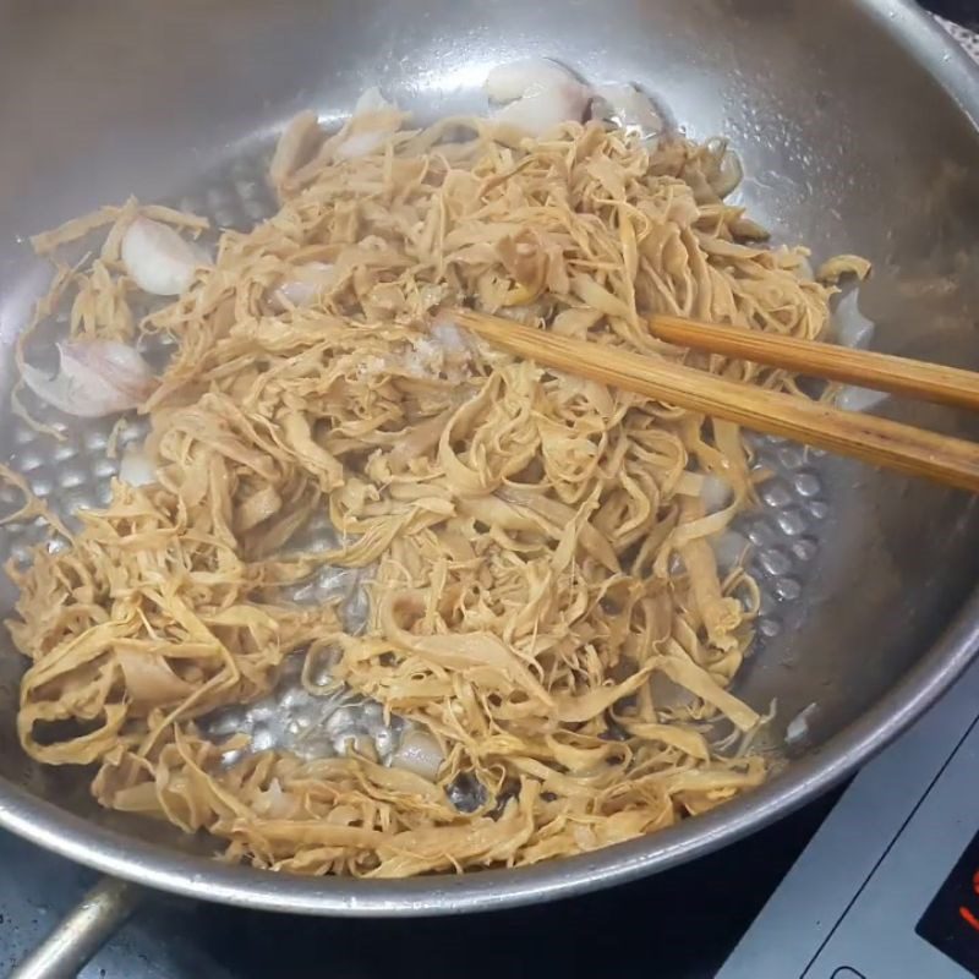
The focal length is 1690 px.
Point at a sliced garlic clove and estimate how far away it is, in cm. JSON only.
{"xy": [93, 379], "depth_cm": 40.7}
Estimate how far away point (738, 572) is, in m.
0.381
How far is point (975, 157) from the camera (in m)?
0.373
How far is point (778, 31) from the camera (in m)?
0.417
